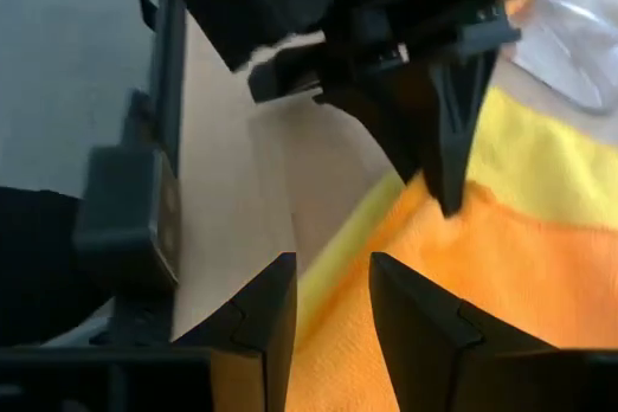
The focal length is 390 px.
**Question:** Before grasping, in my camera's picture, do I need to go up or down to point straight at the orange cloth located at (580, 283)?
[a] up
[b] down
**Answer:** b

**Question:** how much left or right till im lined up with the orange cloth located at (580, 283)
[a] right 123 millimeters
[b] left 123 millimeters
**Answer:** a

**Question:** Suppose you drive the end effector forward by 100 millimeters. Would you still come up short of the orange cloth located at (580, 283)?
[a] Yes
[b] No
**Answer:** b

